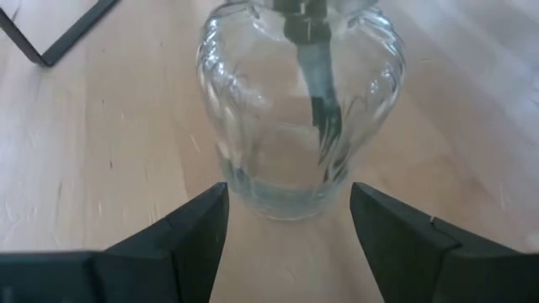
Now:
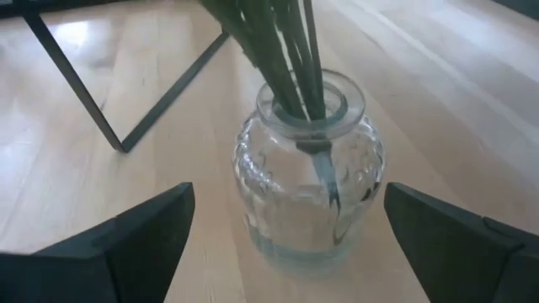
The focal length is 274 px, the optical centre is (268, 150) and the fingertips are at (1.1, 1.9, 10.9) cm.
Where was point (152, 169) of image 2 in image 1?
[83, 85]
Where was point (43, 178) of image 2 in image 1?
out of view
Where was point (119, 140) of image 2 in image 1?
[38, 52]
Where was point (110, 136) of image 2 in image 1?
[26, 48]
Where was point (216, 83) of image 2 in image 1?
out of view
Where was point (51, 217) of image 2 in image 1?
out of view
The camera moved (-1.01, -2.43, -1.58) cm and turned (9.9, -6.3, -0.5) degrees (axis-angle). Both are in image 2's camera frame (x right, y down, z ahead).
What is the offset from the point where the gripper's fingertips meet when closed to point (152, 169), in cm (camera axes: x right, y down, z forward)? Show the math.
Same point in image 1: (83, 85)
Lens distortion: small
With the camera's turn undone = (83, 85) rotated by (-9.9, 6.3, 0.5) degrees = (128, 135)
Parallax in y = 135 - 169 = -34 px
Pixels from centre = 135 - 150 = -15 px
Depth = (focal length * move down - pixels from centre * move ahead) / parallax = (274 * (-2.43) - (-15) * (-1.58)) / (-34) = (-665.82 - 23.7) / (-34) = -689.52 / (-34) = 20.3 cm
Right of the camera = (x - centre x) * depth / focal length = (152 - 268) * 20.3 / 274 = -8.6 cm
Down from the camera = (y - centre y) * depth / focal length = (169 - 150) * 20.3 / 274 = 1.4 cm
From the fingertips = (right, down, depth) - fingertips = (-8.6, 1.4, 20.3) - (1.1, 1.9, 10.9) = (-9.7, -0.5, 9.4) cm
Is that point where the fingertips would close? no
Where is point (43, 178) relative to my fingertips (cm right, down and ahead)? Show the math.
Same point in image 1: out of view, so can't triangulate
Depth by eye ≈ 19.7 cm
Right of the camera ≈ -16.5 cm
Down from the camera ≈ 2.0 cm
From the fingertips = (right, down, depth) - fingertips = (-16.5, 2.0, 19.7) - (1.1, 1.9, 10.9) = (-17.6, 0.1, 8.8) cm
Is that point where the fingertips would close? no
